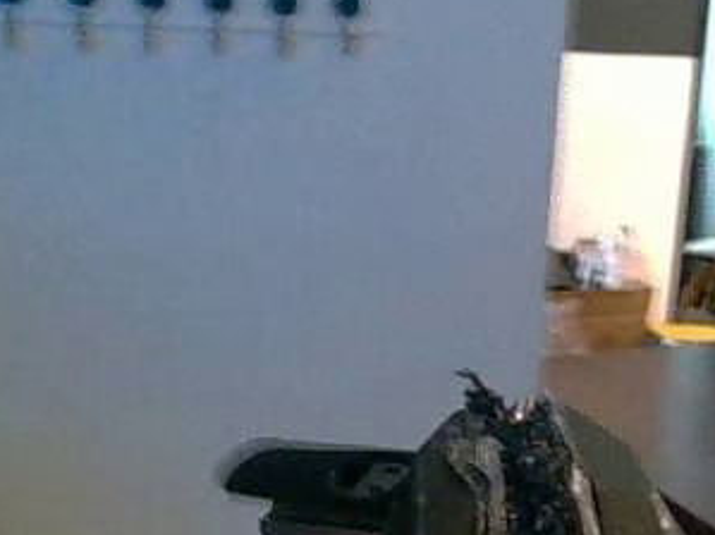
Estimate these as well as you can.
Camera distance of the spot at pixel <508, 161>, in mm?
It's about 613 mm away.
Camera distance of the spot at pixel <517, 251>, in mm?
It's about 627 mm away.
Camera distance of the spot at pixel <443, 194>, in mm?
It's about 606 mm away.
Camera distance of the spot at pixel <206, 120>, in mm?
It's about 566 mm away.
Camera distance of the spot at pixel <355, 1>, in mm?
It's about 572 mm away.
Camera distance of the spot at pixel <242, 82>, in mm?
It's about 567 mm away.
